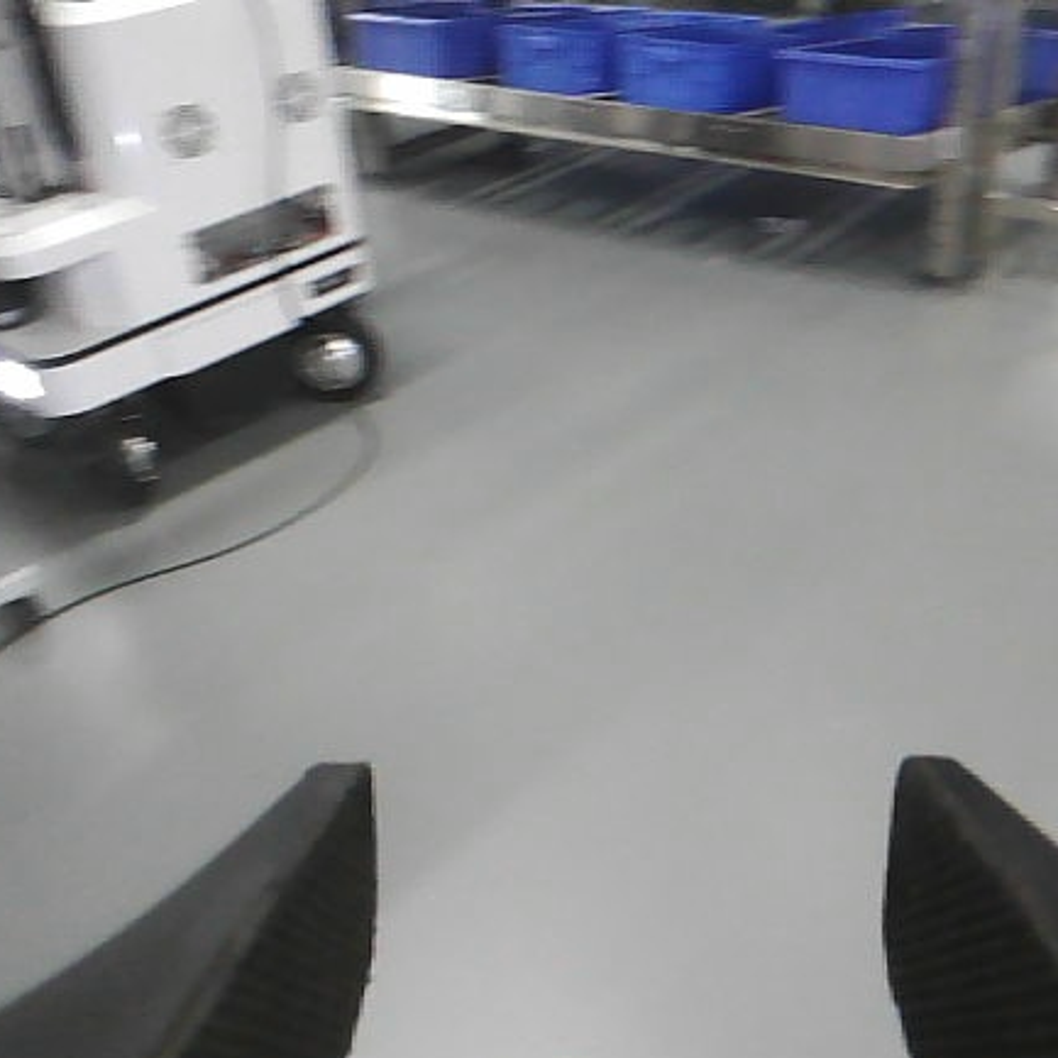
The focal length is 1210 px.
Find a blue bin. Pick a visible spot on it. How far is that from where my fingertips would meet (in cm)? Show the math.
Where the fingertips would meet: pixel (630, 847), depth ~ 12.0 cm
Blue bin: pixel (888, 84), depth ~ 262.4 cm
Ahead = object depth - fingertip depth = 262.4 - 12.0 = 250.4 cm
Right of the fingertips ~ 55.7 cm
Down from the fingertips ~ -102.5 cm
Total distance = sqrt(ahead**2 + right**2 + down**2) = sqrt(250.4**2 + 55.7**2 + (-102.5)**2) = 276.2 cm
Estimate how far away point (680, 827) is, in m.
1.412
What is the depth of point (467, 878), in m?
1.374
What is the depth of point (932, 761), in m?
0.131
